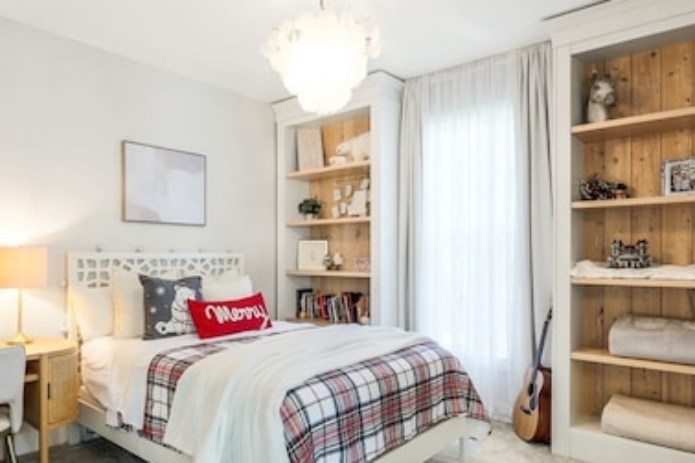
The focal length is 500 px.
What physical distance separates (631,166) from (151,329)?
10.7 ft

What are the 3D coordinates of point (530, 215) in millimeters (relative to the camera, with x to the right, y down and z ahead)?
(1271, -91, 3759)

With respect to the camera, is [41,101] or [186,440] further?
[41,101]

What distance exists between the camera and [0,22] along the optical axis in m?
3.02

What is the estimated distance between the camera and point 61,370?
2.65 meters

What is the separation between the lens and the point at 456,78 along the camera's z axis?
164 inches

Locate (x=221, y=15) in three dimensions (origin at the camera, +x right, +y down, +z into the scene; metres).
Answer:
(-0.80, -1.32, 3.15)

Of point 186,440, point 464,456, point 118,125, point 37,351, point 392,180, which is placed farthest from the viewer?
point 392,180

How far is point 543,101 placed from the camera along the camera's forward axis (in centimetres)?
373

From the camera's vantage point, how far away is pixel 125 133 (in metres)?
3.67

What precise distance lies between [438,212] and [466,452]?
6.14 ft

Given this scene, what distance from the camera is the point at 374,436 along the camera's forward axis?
2289 millimetres

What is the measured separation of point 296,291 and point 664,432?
10.2 feet

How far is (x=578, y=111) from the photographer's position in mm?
3481

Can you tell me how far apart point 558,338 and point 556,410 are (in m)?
0.46

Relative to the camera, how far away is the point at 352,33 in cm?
236

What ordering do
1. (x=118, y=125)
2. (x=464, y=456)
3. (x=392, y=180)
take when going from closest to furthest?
(x=464, y=456)
(x=118, y=125)
(x=392, y=180)

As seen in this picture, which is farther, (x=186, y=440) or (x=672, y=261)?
(x=672, y=261)

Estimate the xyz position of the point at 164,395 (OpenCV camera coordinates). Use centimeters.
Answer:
(-92, 83, 237)

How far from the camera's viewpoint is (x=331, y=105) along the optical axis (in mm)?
2512

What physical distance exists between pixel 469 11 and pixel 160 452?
313 cm

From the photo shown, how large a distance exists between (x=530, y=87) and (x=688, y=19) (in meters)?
0.95
